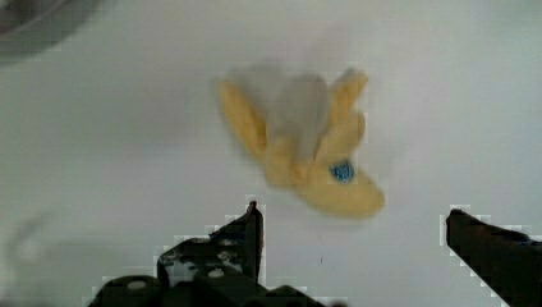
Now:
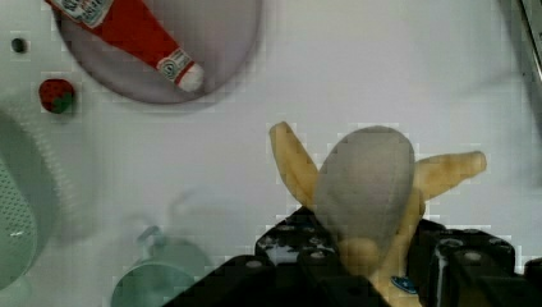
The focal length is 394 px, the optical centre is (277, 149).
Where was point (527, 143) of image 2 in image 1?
out of view
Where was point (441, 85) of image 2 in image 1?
out of view
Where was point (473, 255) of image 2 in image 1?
on the gripper
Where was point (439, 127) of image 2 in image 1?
out of view
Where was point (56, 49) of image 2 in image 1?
out of view
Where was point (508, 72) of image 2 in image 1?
out of view
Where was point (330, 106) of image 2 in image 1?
[452, 102]
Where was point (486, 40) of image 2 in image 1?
out of view
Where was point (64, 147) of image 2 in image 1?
out of view
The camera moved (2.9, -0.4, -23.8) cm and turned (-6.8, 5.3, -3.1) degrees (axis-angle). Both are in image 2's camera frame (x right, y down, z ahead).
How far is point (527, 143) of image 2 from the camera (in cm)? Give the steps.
Match in image 1: out of view, so can't triangulate
Depth ≈ 50.5 cm
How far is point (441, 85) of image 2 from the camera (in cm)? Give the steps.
Match in image 1: out of view, so can't triangulate
Depth ≈ 51.3 cm
